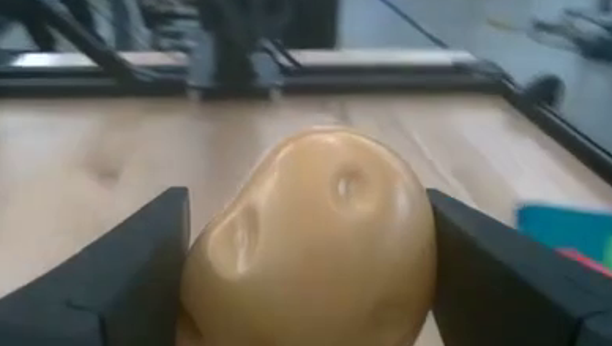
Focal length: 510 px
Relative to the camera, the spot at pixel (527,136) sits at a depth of 24 inches.
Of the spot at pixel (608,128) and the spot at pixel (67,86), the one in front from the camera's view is the spot at pixel (67,86).
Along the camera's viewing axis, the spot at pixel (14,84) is 25 inches out.
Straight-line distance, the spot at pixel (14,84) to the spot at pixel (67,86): 3 inches.
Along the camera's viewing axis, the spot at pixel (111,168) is 20 inches out.
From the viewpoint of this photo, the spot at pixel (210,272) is 3 inches away.
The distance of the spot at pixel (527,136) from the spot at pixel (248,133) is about 13 inches.
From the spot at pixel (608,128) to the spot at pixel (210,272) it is 120 inches.
